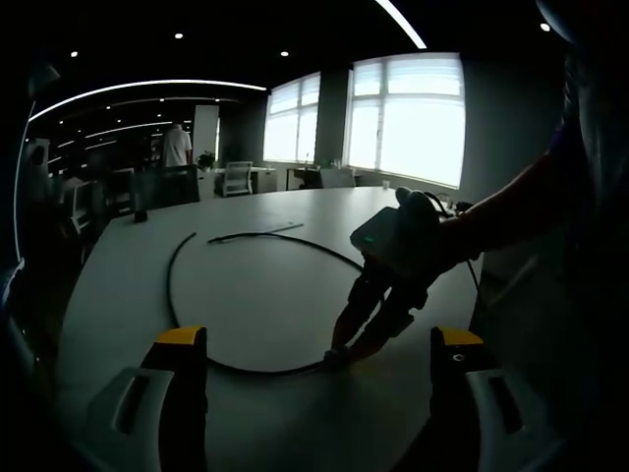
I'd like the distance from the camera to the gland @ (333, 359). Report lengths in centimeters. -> The depth is 21.7 centimeters.
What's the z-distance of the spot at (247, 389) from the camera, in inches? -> It's 6.9 inches away.
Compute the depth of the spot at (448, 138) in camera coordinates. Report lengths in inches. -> It's about 75.2 inches away.
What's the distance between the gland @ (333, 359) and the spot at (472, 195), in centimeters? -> 238.3 centimeters
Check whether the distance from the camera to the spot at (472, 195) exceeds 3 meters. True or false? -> false
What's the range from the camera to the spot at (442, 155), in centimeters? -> The spot at (442, 155) sits about 203.6 centimeters away.
